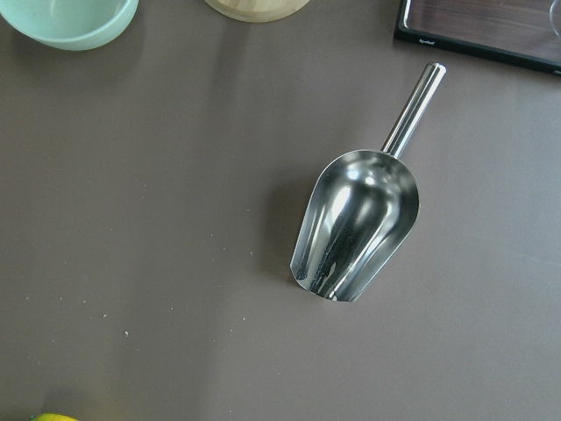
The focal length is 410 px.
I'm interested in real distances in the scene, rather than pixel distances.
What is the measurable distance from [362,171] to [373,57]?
5.22 inches

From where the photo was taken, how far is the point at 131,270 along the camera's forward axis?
1.297 ft

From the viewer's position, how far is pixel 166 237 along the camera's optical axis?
40.0cm

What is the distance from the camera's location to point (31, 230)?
396mm

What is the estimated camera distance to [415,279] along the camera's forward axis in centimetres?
40.2

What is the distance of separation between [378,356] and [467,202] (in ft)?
0.587

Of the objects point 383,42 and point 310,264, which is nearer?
point 310,264

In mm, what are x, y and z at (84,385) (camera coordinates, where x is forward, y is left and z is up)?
(383, 186, -167)

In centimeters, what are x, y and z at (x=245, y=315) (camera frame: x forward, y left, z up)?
(39.4, 3.5, -10.3)

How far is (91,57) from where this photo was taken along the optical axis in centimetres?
41.7

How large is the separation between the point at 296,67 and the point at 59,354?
0.368 meters

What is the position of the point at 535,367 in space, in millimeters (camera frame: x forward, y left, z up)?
(397, -249, -156)

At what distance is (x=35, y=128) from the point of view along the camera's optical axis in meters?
0.407

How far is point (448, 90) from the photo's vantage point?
424mm

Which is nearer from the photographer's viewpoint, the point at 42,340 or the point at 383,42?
the point at 42,340

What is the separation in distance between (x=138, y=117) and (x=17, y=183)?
134 mm

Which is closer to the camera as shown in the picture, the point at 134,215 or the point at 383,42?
the point at 134,215

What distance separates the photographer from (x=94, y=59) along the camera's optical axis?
417 millimetres

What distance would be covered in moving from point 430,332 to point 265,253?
18.0cm

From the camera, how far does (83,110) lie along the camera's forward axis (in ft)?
1.347

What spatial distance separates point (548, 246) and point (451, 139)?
14.6cm
